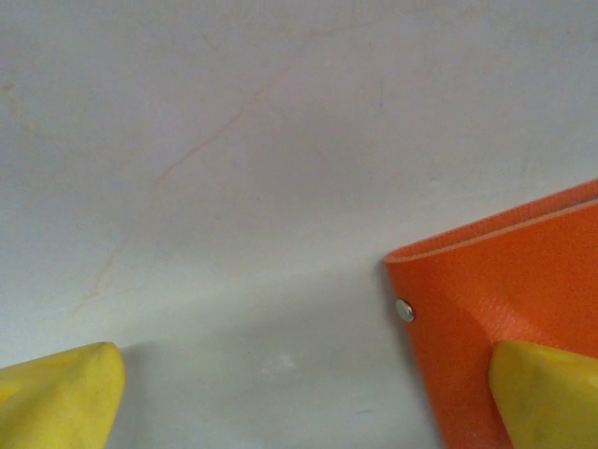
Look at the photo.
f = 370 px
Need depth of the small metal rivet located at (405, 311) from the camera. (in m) approximately 0.094 meters
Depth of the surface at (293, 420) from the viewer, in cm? approximately 10.9 centimeters
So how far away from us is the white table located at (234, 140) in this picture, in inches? approximately 3.7 inches
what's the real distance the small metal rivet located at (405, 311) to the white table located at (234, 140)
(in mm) approximately 62 millimeters
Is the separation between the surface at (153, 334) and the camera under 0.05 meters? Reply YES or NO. NO
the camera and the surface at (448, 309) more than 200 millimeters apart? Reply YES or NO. NO
